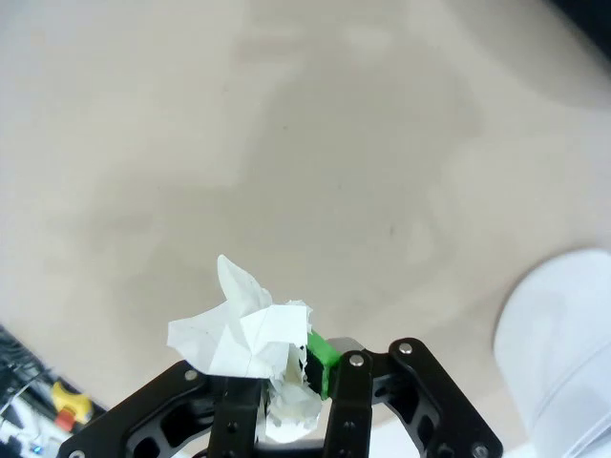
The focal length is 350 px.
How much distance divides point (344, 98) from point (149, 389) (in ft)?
0.514

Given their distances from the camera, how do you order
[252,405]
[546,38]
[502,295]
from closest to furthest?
[252,405], [546,38], [502,295]

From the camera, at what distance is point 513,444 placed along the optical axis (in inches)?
15.00

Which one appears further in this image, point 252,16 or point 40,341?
point 40,341

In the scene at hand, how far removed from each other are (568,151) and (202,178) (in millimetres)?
235

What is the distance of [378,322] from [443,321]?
52mm

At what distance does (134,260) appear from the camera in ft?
0.741

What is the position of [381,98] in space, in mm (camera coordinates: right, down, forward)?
(39, -73, 169)

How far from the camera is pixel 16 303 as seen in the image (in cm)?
25.8

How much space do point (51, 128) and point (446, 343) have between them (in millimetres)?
335

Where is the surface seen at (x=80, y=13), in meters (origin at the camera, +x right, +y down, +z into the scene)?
(-0.130, -0.130, 0.138)

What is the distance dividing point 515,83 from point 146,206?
0.235 meters

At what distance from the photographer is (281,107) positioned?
0.566ft

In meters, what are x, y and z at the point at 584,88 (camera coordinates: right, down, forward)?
(0.178, -0.096, 0.154)

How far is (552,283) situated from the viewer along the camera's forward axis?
0.204 meters

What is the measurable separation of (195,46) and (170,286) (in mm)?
162

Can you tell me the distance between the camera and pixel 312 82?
0.544 feet

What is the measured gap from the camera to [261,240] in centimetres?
21.5

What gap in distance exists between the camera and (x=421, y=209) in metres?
0.202

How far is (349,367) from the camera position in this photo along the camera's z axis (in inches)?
3.91

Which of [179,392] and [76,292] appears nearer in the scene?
[179,392]

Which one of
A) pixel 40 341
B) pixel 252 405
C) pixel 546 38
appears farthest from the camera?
pixel 40 341
